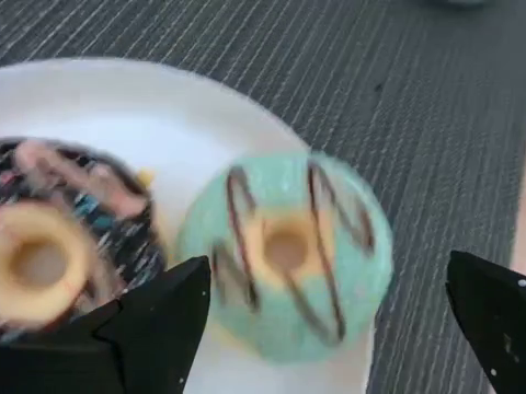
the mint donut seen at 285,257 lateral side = left
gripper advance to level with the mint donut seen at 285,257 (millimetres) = 25
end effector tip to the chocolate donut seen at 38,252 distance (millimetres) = 91
